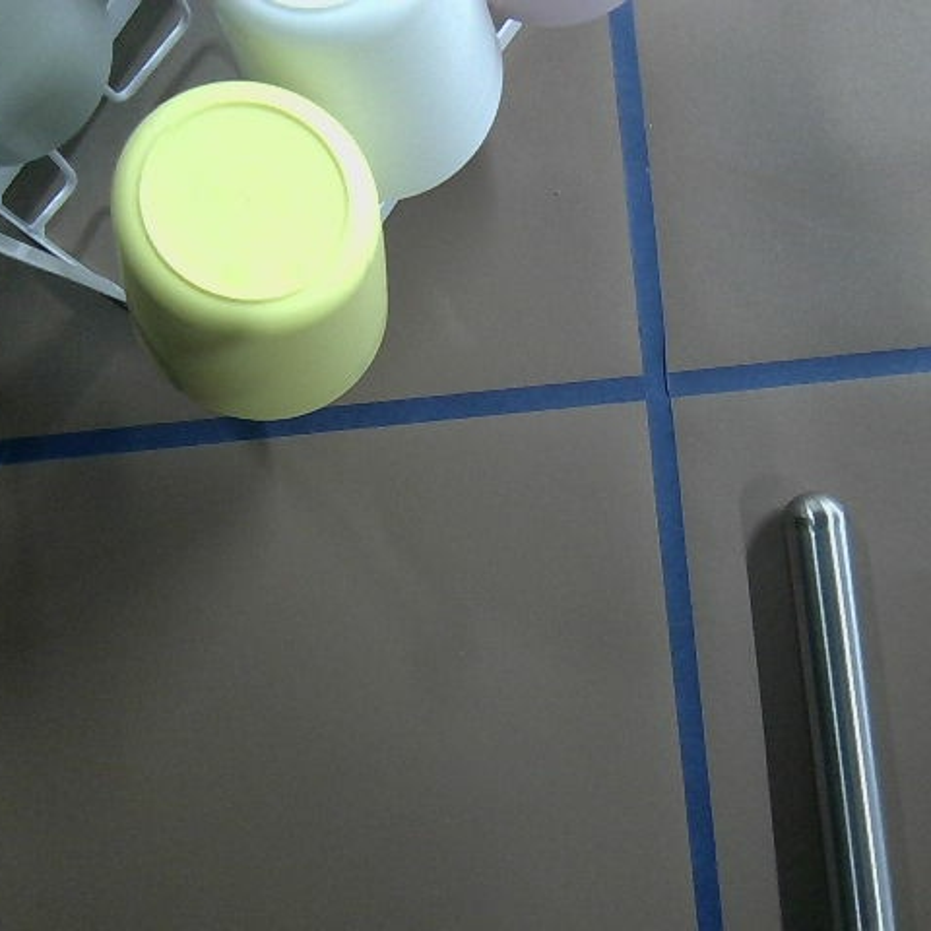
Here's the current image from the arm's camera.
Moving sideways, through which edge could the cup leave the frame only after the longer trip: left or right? right
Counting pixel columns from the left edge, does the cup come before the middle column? yes
